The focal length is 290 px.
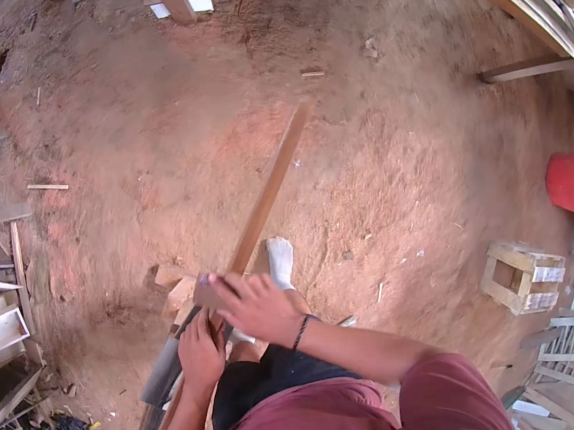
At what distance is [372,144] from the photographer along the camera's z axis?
1.280 metres

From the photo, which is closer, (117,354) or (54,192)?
(54,192)

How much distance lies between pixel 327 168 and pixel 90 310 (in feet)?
4.765

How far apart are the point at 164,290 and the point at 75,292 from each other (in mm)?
561

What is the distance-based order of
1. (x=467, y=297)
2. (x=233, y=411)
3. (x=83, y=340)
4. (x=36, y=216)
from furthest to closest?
1. (x=467, y=297)
2. (x=83, y=340)
3. (x=36, y=216)
4. (x=233, y=411)

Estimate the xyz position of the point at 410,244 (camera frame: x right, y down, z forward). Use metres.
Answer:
(0.636, 0.141, 1.367)

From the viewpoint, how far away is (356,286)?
4.495 feet

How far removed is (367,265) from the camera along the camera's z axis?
136.1 cm

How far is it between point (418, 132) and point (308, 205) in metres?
0.683

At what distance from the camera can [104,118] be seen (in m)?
1.106

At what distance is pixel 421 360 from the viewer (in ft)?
1.195

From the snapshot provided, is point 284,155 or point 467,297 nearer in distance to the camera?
point 284,155

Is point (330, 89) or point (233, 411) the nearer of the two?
point (233, 411)

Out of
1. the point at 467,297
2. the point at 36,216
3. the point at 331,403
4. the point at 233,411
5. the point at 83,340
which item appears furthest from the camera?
the point at 467,297

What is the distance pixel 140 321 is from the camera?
1282 millimetres

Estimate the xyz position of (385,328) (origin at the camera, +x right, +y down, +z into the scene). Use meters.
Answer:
(0.565, 0.609, 1.431)

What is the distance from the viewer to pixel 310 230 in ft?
4.364

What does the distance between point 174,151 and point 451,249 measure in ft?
4.947

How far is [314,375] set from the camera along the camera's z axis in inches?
21.04

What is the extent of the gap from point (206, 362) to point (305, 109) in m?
0.487

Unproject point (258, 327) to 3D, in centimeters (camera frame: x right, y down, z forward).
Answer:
(-4.4, 19.0, 45.7)

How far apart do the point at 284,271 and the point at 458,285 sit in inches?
40.98

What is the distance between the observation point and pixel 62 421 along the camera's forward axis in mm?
1180
